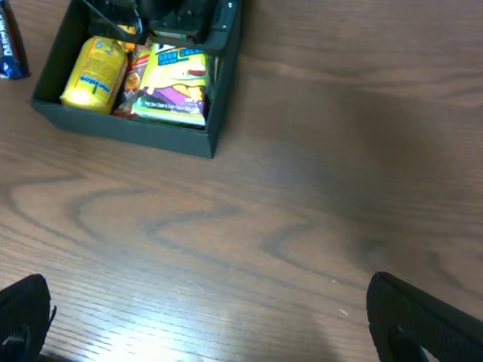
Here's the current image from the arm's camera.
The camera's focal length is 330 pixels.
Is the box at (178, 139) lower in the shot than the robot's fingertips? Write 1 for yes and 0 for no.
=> 0.
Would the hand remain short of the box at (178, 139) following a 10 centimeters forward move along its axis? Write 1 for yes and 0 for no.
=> 1
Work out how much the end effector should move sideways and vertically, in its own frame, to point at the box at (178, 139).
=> 2.8 centimeters to the left, 3.6 centimeters down.
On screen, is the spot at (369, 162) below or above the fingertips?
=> Above.
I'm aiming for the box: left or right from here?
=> Left.
